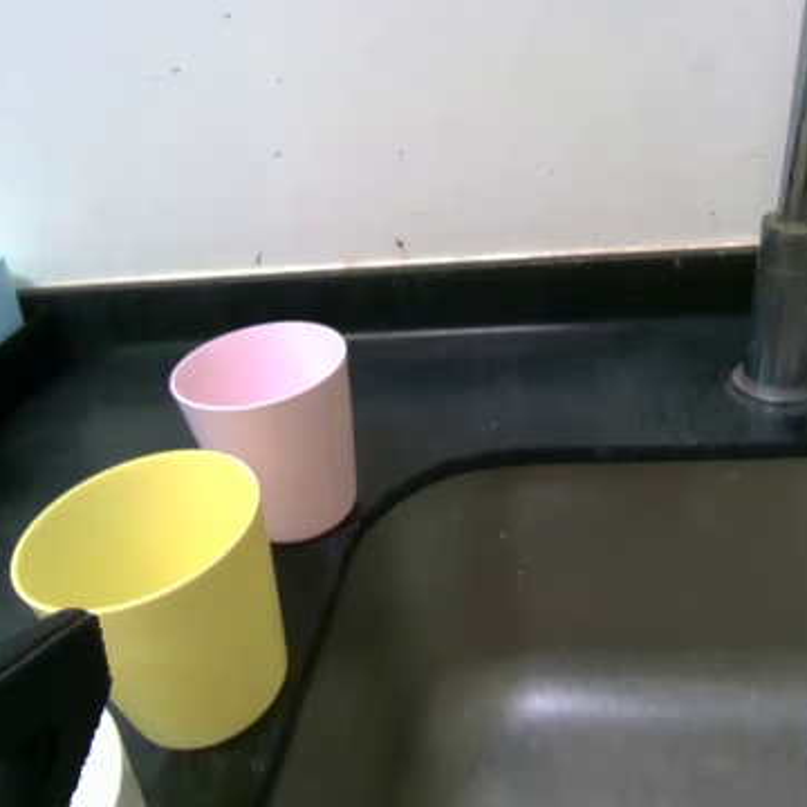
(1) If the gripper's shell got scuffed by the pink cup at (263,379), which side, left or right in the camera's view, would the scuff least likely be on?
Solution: right
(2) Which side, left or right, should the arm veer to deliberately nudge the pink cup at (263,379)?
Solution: left
